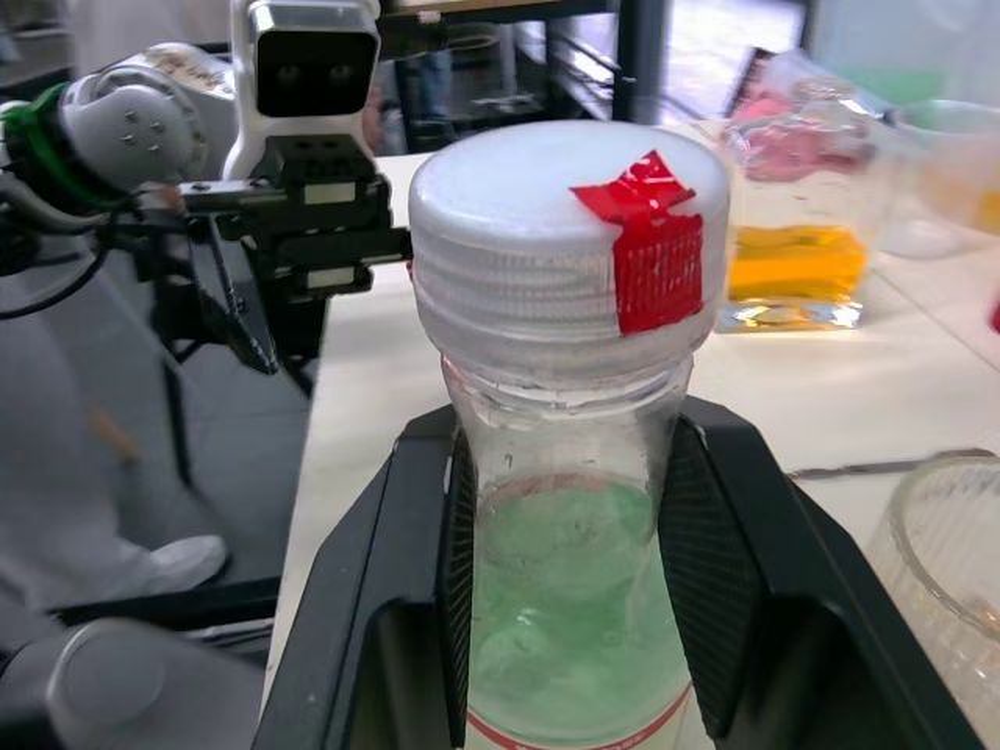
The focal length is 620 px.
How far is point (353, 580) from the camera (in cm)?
6.1
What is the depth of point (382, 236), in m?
0.249
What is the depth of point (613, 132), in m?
0.079
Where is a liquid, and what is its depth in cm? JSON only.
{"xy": [792, 274], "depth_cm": 36.6}
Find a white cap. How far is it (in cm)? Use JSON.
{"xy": [511, 257], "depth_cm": 6.1}
